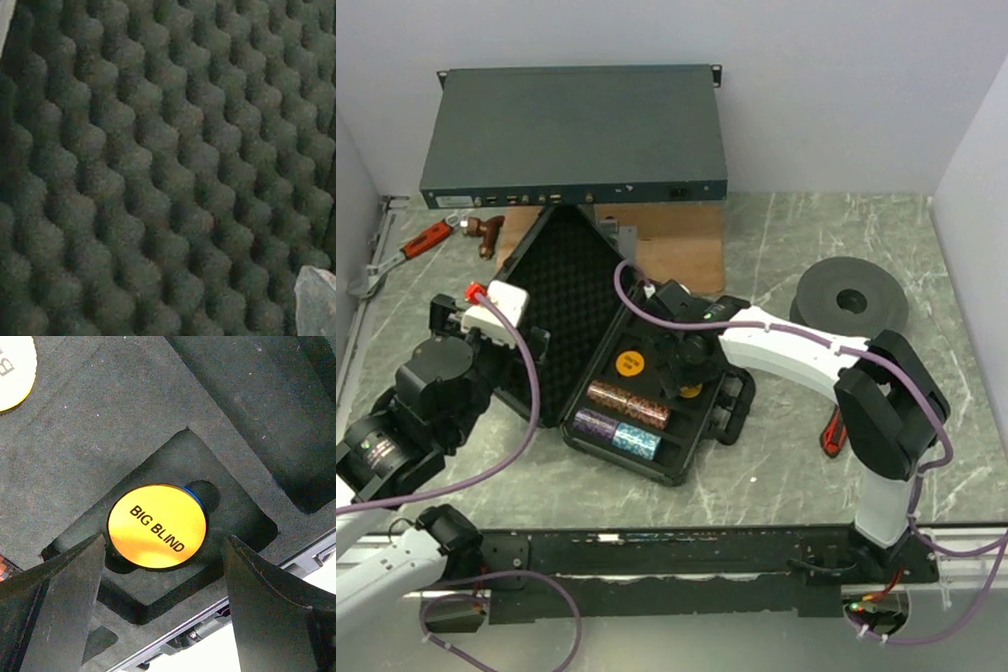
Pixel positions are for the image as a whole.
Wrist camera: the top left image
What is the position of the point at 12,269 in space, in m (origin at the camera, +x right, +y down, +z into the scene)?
(-0.052, 0.034, 0.238)

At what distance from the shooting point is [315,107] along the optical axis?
1.265ft

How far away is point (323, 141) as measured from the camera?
38.0 cm

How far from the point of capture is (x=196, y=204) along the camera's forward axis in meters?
0.312

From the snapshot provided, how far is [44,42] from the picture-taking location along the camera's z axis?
0.281 meters

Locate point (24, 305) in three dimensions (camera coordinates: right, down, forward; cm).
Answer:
(-4.8, 4.6, 23.7)

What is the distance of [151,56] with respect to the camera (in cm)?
32.5

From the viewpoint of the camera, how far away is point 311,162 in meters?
0.371

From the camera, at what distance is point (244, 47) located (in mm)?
372

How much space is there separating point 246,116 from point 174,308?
0.111 meters

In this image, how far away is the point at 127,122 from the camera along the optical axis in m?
0.299

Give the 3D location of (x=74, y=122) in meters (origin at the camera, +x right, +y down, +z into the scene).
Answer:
(-0.037, -0.017, 0.279)

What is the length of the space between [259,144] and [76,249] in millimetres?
129

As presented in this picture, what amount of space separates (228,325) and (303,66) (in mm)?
157

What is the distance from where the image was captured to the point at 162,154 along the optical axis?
1.003ft

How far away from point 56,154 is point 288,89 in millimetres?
161

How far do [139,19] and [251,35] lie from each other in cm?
7.5

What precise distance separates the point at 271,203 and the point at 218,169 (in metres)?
0.037
